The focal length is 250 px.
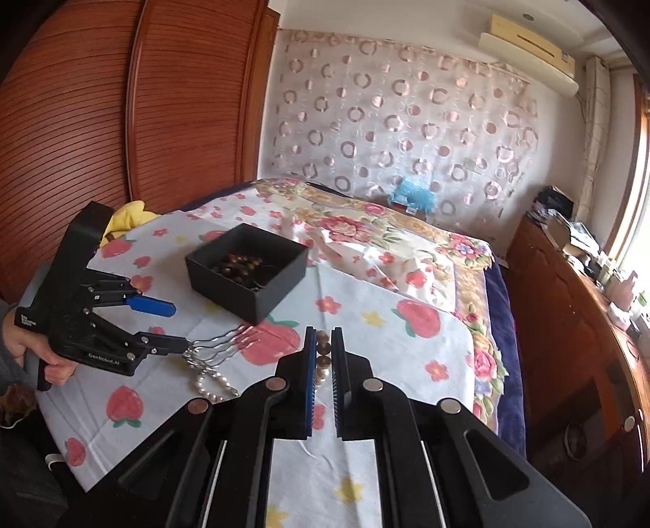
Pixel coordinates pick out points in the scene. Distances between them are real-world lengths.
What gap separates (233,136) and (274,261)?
1161 millimetres

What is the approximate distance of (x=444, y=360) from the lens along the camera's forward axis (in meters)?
0.295

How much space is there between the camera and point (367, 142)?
184.0cm

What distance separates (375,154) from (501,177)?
42.39 inches

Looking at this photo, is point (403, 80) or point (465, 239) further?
point (403, 80)

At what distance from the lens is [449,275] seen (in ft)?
3.276

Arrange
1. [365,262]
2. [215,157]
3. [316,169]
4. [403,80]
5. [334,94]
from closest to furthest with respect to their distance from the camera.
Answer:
[365,262], [215,157], [403,80], [334,94], [316,169]

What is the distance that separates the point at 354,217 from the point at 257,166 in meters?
1.499

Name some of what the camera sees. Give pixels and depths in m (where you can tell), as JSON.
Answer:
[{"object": "wooden wardrobe", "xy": [122, 122]}, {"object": "hairpins", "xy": [219, 343], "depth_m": 0.269}, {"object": "floral bedspread", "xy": [406, 240], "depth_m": 1.186}]

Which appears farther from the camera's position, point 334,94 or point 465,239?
point 334,94

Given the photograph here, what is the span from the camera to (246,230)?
0.390 metres

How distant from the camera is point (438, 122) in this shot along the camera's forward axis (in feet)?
5.043

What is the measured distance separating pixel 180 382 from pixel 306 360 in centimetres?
21.1

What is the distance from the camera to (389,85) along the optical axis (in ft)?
4.945

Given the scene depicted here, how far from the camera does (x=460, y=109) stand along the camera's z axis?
1.401 metres

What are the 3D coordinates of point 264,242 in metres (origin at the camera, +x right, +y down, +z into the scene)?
(-0.094, -0.050, 0.385)

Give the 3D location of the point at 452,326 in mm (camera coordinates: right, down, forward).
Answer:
(201, 82, 350)

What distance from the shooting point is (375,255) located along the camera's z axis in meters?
1.004
